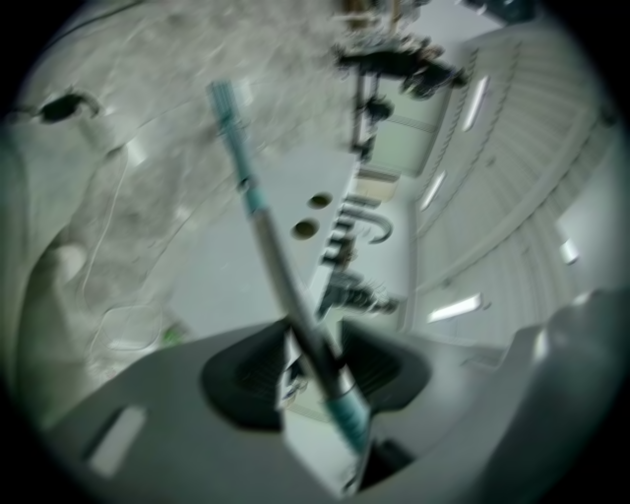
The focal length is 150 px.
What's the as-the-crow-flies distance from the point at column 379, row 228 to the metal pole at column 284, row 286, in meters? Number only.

4.99

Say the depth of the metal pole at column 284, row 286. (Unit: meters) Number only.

0.11

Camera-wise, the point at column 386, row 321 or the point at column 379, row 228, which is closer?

point at column 386, row 321

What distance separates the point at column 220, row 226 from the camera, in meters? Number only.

0.70

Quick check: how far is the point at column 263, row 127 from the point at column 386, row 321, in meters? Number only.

4.30

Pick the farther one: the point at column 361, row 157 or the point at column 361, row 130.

point at column 361, row 157

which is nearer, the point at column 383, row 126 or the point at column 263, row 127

point at column 263, row 127

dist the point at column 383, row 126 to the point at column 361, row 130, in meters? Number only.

0.73

